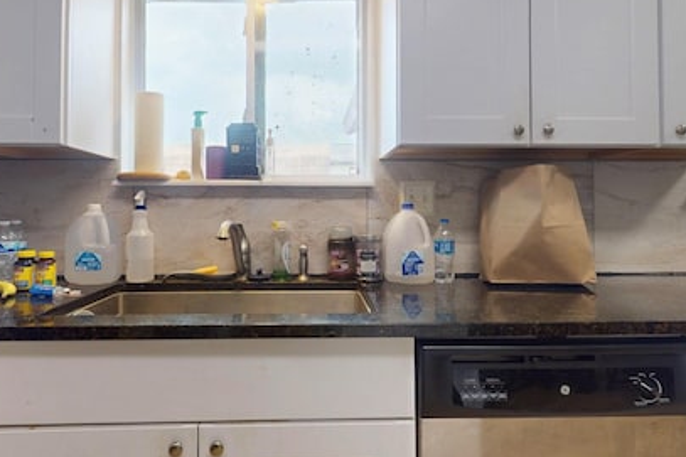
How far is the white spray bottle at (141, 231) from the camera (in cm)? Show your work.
Edge pixels: (139, 190), (139, 283)
Real span ≈ 30.6 cm
Apparent span = 283 − 190 = 93 px
Focal length ≈ 480 px
Distance from the camera = focal length × real span / apparent span = 480 × 30.6 / 93 = 157.9 cm
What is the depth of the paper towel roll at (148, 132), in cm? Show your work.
Edge pixels: (149, 90), (148, 174)
Real span ≈ 29.3 cm
Apparent span = √((149 − 148)² + (174 − 90)²) = 84 px
Distance from the camera = focal length × real span / apparent span = 480 × 29.3 / 84 = 167.4 cm
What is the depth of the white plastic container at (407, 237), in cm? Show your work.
Edge pixels: (408, 201), (407, 284)
Real span ≈ 26.9 cm
Apparent span = √((408 − 407)² + (284 − 201)²) = 83 px
Distance from the camera = focal length × real span / apparent span = 480 × 26.9 / 83 = 155.6 cm
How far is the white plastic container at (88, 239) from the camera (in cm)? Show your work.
Edge pixels: (92, 203), (92, 285)
Real span ≈ 26.4 cm
Apparent span = 285 − 203 = 82 px
Distance from the camera = focal length × real span / apparent span = 480 × 26.4 / 82 = 154.5 cm
